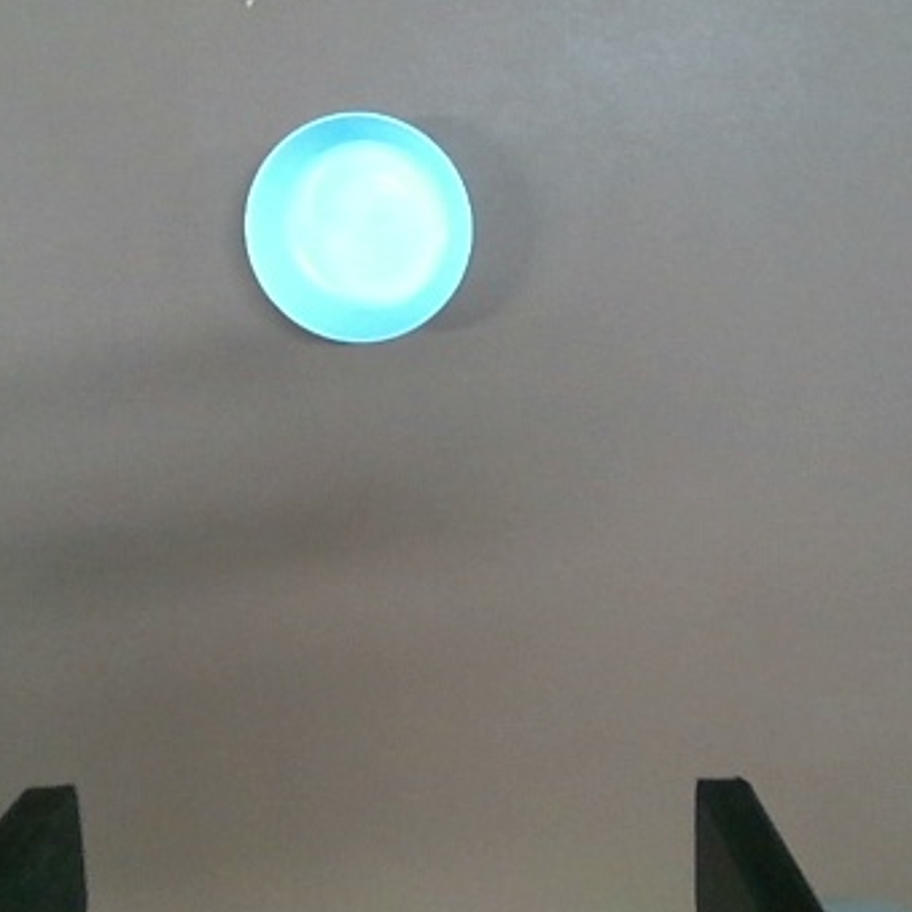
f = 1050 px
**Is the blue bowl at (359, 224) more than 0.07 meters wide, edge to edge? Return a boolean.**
true

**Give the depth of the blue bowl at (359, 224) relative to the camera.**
0.583 meters

